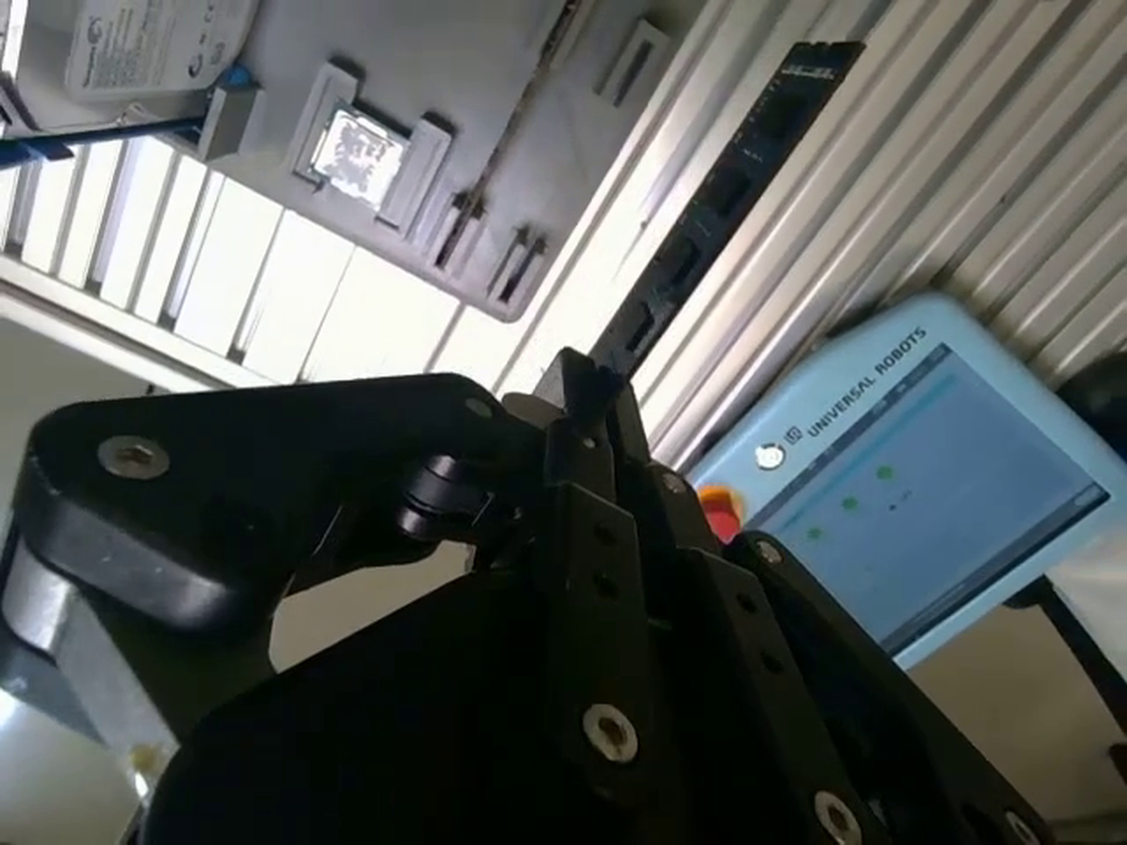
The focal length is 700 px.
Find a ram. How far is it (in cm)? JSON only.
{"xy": [721, 192], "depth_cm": 13.9}
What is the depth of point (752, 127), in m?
0.138
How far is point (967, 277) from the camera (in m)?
0.379
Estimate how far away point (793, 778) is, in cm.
6.4
